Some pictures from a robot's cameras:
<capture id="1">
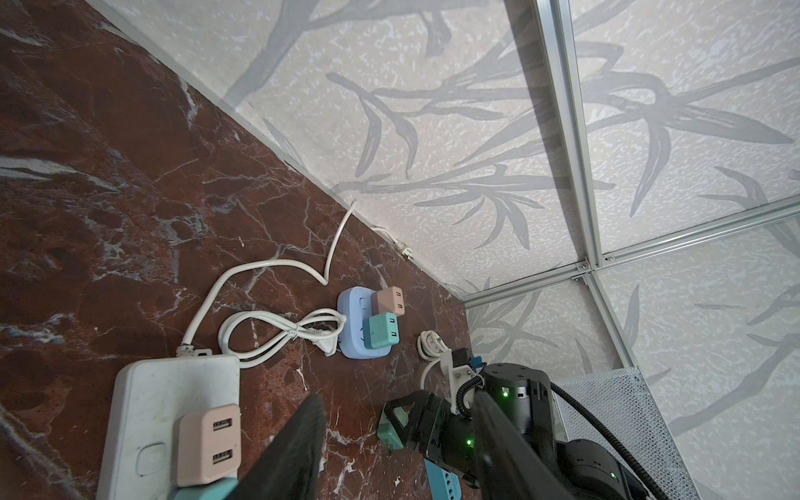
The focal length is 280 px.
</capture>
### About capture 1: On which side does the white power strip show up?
left

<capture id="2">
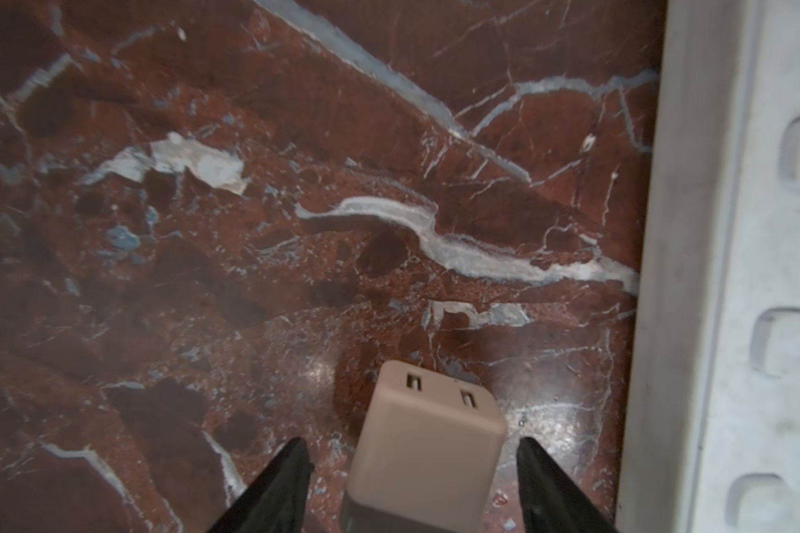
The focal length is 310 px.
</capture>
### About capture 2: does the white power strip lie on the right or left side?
right

